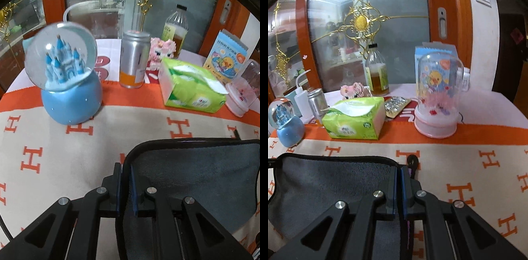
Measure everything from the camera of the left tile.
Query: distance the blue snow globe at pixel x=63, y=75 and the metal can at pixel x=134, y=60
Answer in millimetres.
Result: Roughly 126 mm.
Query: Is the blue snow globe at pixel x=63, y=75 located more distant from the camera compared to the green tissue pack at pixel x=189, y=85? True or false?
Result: False.
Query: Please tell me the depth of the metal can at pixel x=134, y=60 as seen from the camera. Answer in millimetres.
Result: Roughly 194 mm.
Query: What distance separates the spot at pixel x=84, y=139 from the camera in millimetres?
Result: Roughly 183 mm.
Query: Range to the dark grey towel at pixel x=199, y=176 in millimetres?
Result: Roughly 152 mm.
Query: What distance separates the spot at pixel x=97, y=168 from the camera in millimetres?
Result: Roughly 164 mm.
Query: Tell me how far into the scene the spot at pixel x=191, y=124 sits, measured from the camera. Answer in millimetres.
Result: Roughly 220 mm.
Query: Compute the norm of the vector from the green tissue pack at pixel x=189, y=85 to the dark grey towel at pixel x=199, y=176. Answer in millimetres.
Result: Roughly 147 mm.
